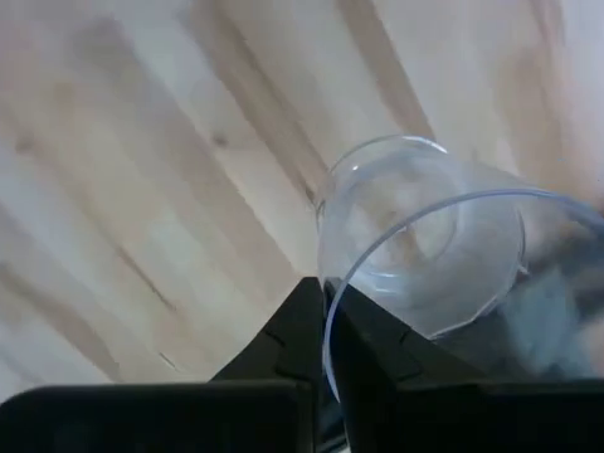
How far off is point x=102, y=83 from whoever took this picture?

Roughly 24.0 cm.

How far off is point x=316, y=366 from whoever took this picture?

Roughly 6.3 cm.

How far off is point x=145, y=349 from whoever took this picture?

Roughly 32.0 cm.

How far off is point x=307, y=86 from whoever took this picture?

Roughly 25.4 cm.

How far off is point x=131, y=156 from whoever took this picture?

Roughly 25.9 cm.

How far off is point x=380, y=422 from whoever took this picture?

Roughly 6.7 cm.

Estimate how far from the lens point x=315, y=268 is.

Roughly 30.7 cm.

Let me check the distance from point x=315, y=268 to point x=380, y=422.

About 24.0 cm.

